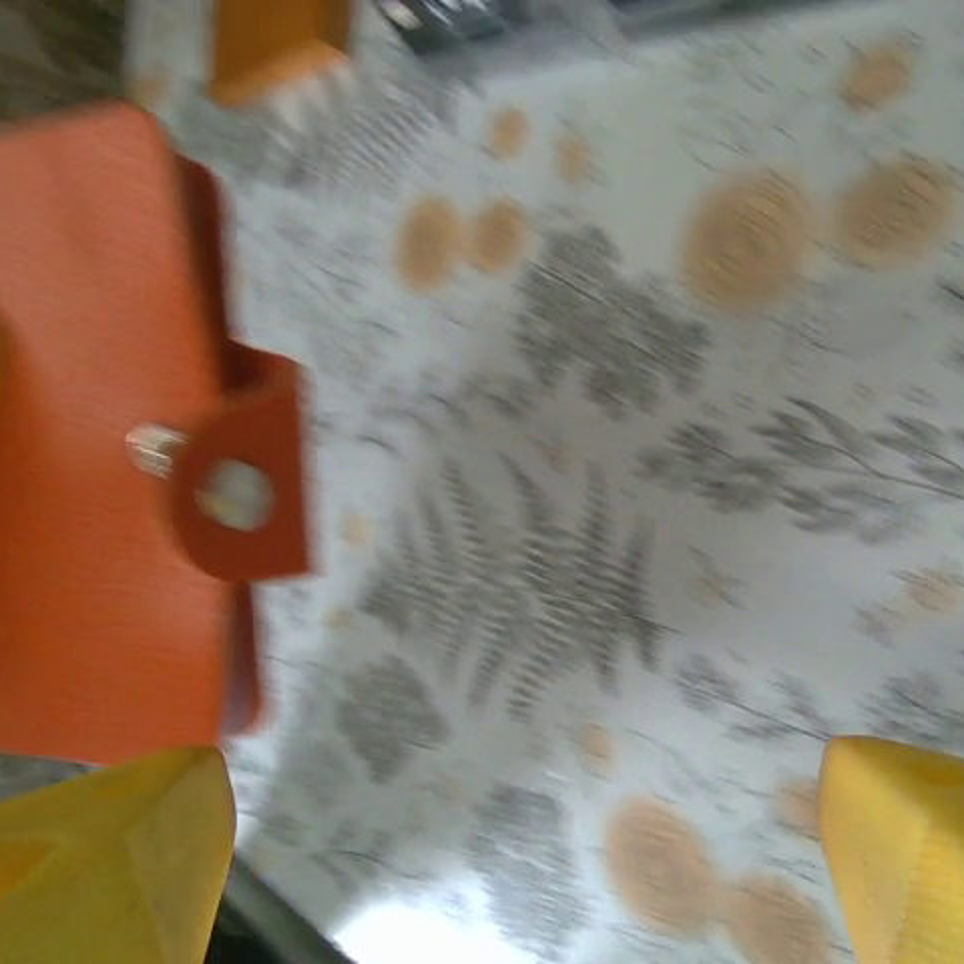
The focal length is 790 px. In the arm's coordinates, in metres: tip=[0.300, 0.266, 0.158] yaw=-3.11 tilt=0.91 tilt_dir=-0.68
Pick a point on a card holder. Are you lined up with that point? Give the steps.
Card holder: pixel (97, 633)
Where the gripper would land if lowered vertically: (921, 656)
Gap right in the picture: about -0.072 m
Gap up in the picture: about 0.015 m
Picture right, in the arm's axes = (cos(yaw), sin(yaw)) = (cos(-3.11), sin(-3.11)) = (-1.000, -0.032)
Picture up, in the arm's axes = (-sin(yaw), cos(yaw)) = (0.032, -1.000)
Move = gap right * picture right + gap up * picture up = -0.072 * (-1.000, -0.032) + 0.015 * (0.032, -1.000) = (0.072, -0.013) m
New position = tip + move = (0.300, 0.266) + (0.072, -0.013) = (0.372, 0.253) m
Distance to move = sqrt(0.072^2 + (-0.013)^2) = 0.073 m
Lined up (within 0.02 m)? 0.073 >= 0.02, so no
